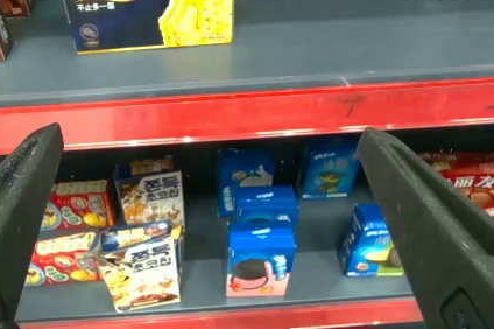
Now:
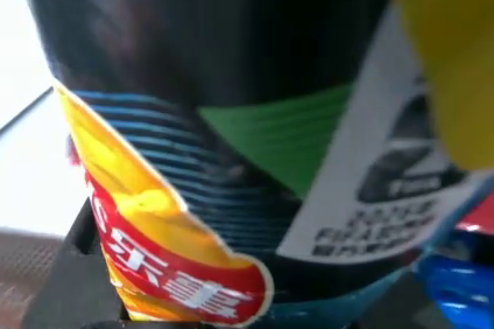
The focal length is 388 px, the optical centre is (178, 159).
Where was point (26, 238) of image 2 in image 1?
out of view
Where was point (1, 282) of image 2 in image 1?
out of view
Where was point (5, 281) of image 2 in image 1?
out of view
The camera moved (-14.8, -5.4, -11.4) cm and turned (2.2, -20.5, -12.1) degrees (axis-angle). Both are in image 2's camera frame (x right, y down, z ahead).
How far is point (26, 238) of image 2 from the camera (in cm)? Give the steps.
Same point in image 1: out of view, so can't triangulate
Estimated depth ≈ 48.6 cm
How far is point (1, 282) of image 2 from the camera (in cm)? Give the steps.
Same point in image 1: out of view, so can't triangulate
Estimated depth ≈ 51.9 cm
